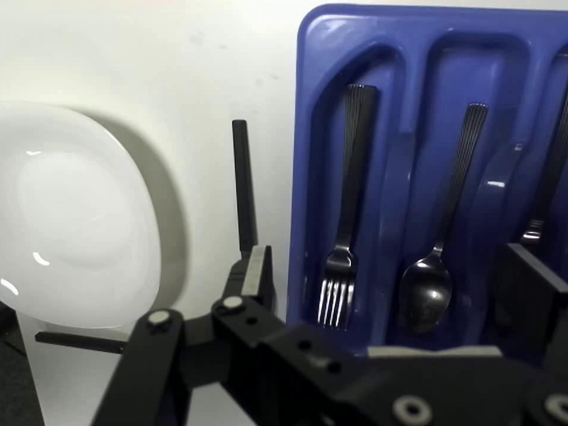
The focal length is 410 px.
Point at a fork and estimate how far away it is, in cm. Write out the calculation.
Pixel: (341, 264)
Edges: (332, 328), (364, 85)
Apparent size = √((364 - 332)² + (328 - 85)²) = 245 px
Actual size ≈ 19.9 cm
Distance = focal length · actual size / apparent size = 410 · 19.9 / 245 = 33.3 cm
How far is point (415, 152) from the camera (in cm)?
29.5
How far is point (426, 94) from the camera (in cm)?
28.1
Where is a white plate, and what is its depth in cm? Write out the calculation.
Pixel: (47, 199)
Edges: (23, 103), (76, 326)
Apparent size = √((76 - 23)² + (326 - 103)²) = 229 px
Actual size ≈ 21.3 cm
Distance = focal length · actual size / apparent size = 410 · 21.3 / 229 = 38.1 cm
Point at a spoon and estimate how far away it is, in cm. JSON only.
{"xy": [425, 286], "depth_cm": 32.2}
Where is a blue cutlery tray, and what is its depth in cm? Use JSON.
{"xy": [447, 58], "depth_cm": 27.0}
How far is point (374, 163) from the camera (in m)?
0.305
